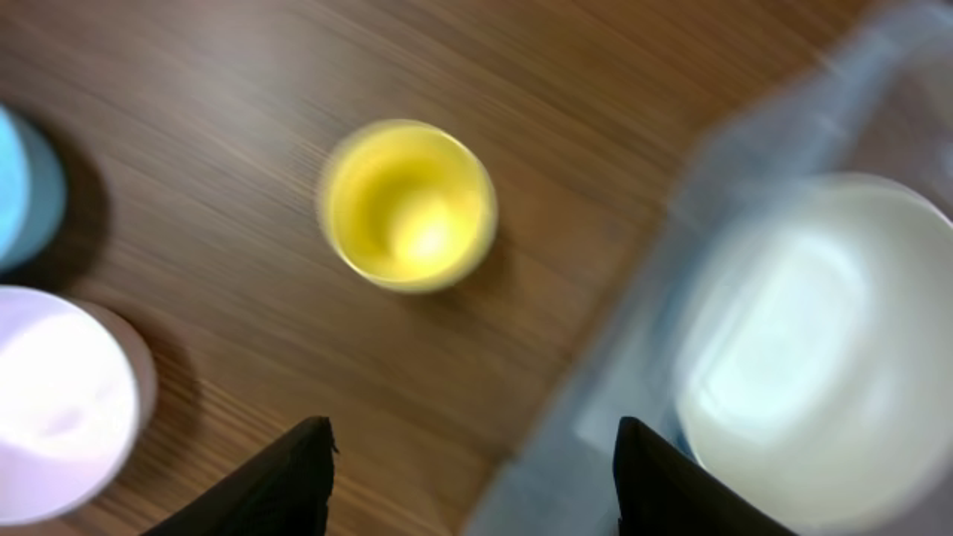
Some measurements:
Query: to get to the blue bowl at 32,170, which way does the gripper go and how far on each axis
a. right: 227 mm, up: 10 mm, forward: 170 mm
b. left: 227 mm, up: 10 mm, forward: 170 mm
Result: b. left: 227 mm, up: 10 mm, forward: 170 mm
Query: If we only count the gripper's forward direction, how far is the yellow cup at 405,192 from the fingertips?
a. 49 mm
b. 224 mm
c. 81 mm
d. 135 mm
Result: b. 224 mm
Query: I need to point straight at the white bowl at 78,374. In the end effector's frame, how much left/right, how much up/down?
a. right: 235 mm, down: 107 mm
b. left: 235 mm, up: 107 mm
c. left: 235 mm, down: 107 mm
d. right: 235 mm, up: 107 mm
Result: c. left: 235 mm, down: 107 mm
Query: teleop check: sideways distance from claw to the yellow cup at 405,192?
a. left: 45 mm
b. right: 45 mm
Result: a. left: 45 mm
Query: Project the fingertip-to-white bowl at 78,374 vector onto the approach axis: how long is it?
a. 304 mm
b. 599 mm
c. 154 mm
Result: c. 154 mm
